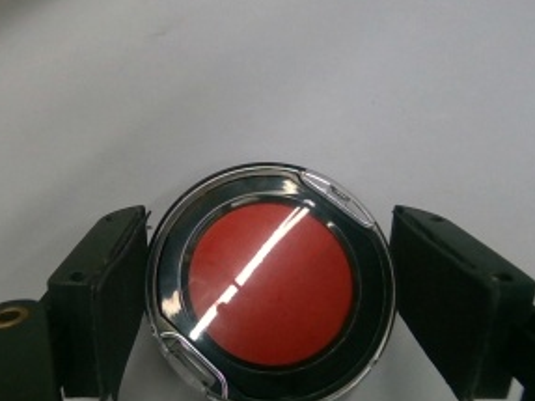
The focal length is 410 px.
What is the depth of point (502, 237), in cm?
12.3
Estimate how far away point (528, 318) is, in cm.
6.2
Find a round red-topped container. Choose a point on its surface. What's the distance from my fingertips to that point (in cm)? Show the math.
Where the fingertips would meet: at (260, 237), depth ≈ 11.4 cm
Round red-topped container: at (273, 288), depth ≈ 8.4 cm
Forward = object depth - fingertip depth = 8.4 - 11.4 = -3.0 cm
Right of the fingertips ≈ 0.0 cm
Down from the fingertips ≈ 0.9 cm
Distance = √(forward² + right² + down²) = √((-3.0)² + 0.0² + 0.9²) = 3.1 cm
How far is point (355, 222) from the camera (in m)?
0.089
